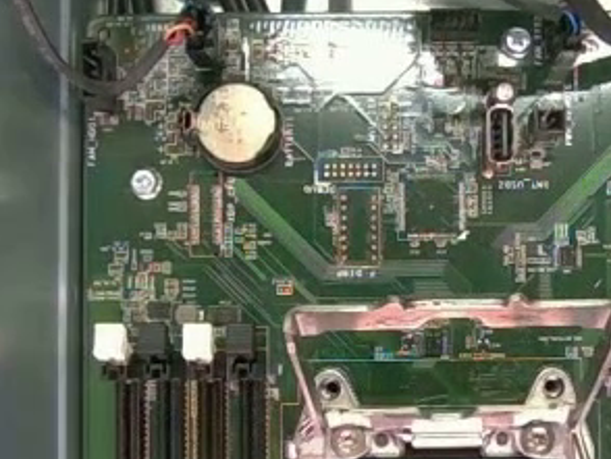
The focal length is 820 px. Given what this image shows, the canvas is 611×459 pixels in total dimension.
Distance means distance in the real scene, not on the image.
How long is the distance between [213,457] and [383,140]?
0.299ft

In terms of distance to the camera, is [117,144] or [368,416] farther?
[117,144]

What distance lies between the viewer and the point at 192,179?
0.22m

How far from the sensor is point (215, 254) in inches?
8.47

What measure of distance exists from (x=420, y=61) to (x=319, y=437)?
0.10 meters

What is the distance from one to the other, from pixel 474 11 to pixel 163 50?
7.7 centimetres

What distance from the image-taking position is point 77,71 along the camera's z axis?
202 millimetres

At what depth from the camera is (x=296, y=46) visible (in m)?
0.22

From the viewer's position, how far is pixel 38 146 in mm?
205

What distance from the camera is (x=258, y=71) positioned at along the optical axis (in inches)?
8.64

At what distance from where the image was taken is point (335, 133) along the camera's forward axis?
0.21 meters

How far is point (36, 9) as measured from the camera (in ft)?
0.68

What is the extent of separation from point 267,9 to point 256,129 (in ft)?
0.14

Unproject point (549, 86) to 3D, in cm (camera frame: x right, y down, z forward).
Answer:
(6.3, -3.7, 21.0)

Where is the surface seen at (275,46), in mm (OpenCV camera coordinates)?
(-7, -47, 220)
